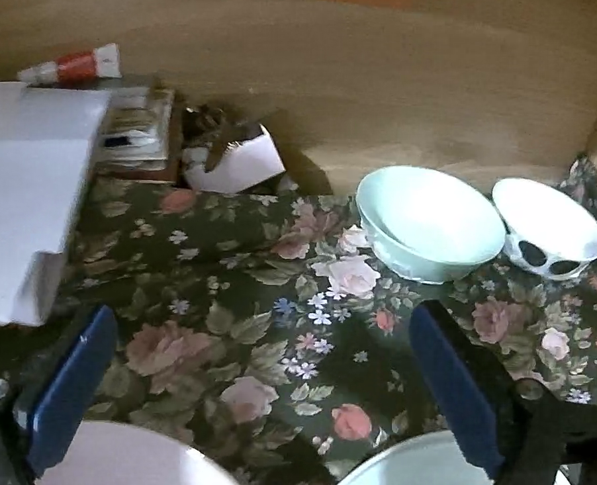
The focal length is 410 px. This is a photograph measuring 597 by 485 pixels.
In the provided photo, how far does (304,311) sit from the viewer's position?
0.310m

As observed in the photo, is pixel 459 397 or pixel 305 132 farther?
pixel 305 132

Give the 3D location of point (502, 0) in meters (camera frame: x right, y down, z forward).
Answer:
(0.198, -0.216, 0.294)

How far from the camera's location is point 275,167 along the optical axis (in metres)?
0.304

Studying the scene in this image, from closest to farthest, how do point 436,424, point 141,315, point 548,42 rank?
point 436,424 → point 141,315 → point 548,42

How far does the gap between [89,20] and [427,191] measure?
359 mm

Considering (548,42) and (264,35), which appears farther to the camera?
(548,42)

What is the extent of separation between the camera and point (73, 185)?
0.586 feet

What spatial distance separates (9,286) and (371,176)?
12.75 inches

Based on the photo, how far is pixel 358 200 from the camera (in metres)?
0.355

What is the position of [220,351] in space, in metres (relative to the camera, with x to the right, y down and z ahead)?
(-0.054, 0.078, 0.276)

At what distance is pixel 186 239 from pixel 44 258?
114 mm

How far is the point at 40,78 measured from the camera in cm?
26.2

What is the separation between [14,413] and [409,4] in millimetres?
362

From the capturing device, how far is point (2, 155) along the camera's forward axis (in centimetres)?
17.7

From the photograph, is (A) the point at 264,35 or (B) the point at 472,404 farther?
(A) the point at 264,35

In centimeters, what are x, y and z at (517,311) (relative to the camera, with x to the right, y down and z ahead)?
(20.4, 6.9, 33.6)

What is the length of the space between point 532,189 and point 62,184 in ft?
1.541

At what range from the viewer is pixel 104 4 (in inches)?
9.71

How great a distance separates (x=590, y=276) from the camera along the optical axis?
14.87 inches

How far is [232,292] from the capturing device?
1.024 feet

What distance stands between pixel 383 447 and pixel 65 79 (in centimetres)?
36.3

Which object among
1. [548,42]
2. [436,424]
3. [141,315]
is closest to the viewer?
[436,424]
